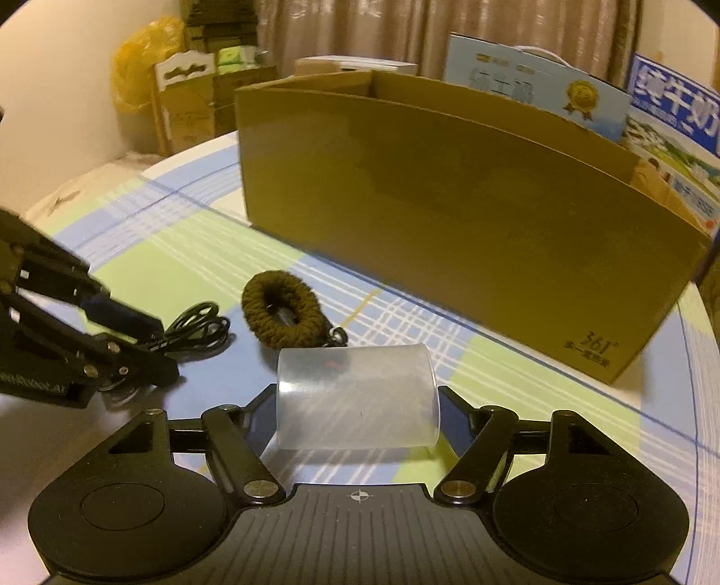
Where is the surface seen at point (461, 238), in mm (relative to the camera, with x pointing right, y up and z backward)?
(61, 44, -193)

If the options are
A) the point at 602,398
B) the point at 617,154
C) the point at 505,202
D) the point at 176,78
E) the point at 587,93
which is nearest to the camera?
the point at 505,202

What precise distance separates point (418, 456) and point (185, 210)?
324 mm

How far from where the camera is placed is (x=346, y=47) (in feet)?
4.073

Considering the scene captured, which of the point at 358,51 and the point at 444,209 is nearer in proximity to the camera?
the point at 444,209

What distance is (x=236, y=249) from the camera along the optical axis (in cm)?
27.0

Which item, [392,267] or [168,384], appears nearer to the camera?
[168,384]

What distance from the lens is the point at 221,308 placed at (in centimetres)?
22.1

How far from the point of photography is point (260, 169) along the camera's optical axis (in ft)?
0.807

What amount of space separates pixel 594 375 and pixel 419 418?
0.158 metres

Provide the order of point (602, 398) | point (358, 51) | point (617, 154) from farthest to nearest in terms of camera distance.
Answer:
point (358, 51) > point (617, 154) > point (602, 398)

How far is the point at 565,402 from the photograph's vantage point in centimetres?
18.2

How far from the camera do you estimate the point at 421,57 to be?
1092mm

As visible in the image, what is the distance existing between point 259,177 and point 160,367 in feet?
0.561

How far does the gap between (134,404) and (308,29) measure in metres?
1.817

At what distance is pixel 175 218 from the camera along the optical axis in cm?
30.5

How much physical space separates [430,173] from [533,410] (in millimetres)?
152

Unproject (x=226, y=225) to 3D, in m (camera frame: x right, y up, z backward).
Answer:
(-0.127, 0.082, -0.296)

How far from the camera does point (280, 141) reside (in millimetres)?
218

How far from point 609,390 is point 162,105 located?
150.1cm

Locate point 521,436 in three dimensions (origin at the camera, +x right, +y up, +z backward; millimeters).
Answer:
(46, -35, -83)

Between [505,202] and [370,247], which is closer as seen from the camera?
[505,202]

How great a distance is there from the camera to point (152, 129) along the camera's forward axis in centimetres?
113.8
